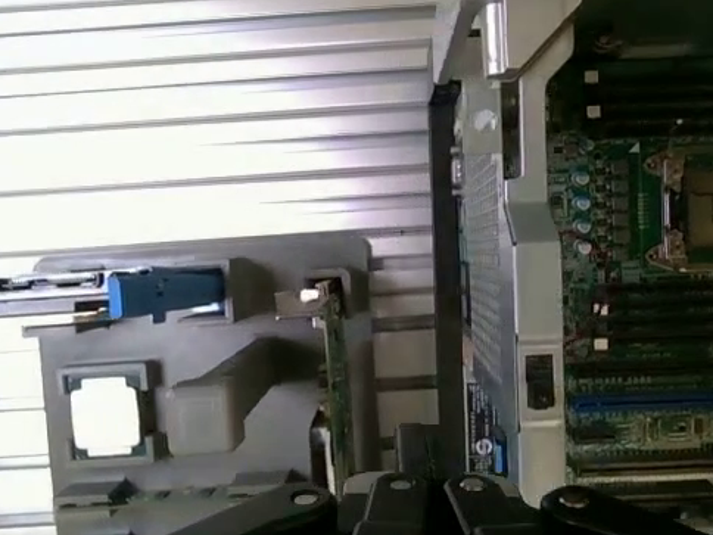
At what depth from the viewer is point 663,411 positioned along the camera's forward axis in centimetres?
35.2

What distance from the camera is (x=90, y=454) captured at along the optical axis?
1.196 ft

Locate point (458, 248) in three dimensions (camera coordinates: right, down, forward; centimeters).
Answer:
(6.2, -1.2, 35.1)

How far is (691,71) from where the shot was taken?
1.130 ft

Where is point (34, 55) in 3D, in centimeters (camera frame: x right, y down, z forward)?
(-20.8, -13.7, 38.0)

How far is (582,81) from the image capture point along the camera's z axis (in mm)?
336

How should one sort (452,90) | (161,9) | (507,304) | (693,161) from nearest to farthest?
1. (507,304)
2. (452,90)
3. (693,161)
4. (161,9)

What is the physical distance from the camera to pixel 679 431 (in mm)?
352

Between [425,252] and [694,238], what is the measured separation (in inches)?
6.48

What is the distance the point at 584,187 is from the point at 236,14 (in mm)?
244

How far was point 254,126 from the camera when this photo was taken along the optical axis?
0.376m

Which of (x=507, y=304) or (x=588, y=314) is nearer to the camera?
(x=507, y=304)

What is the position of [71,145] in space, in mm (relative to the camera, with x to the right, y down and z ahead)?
(-185, -79, 381)

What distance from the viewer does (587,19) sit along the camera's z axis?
0.289m

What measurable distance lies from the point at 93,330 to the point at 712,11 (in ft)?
1.290

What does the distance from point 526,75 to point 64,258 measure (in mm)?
310

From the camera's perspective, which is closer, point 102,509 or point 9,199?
point 102,509

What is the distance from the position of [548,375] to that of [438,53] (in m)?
0.175

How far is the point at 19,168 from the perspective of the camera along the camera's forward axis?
0.384 m

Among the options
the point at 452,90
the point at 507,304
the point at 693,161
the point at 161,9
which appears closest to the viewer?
the point at 507,304

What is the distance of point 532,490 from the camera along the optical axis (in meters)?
0.204

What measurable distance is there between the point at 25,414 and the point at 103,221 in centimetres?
13.8

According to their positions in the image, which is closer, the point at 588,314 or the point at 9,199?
the point at 588,314
